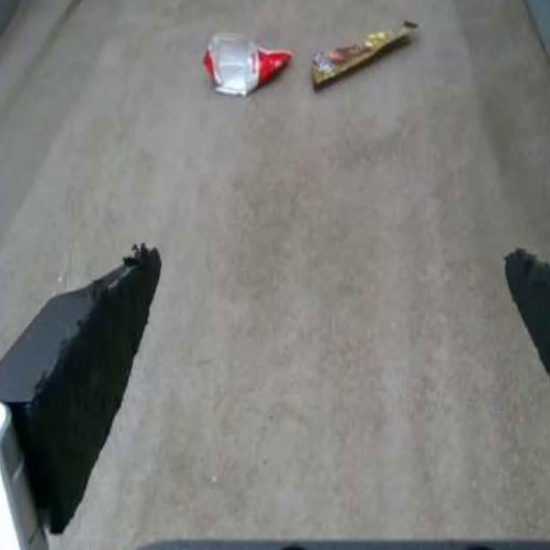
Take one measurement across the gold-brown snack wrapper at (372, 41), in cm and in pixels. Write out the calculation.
True size ≈ 19.6 cm
Edge pixels: (311, 74), (410, 22)
Size in the image = √((410 - 311)² + (74 - 22)²) = 112 px
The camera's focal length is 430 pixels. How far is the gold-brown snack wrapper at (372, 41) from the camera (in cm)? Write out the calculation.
Depth = focal length × true size / size in the image = 430 × 19.6 / 112 = 75.2 cm
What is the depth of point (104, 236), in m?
0.655
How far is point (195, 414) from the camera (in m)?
0.471
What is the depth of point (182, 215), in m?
0.644
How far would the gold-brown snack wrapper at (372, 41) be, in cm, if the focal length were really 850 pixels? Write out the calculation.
Depth = focal length × true size / size in the image = 850 × 19.6 / 112 = 148.8 cm
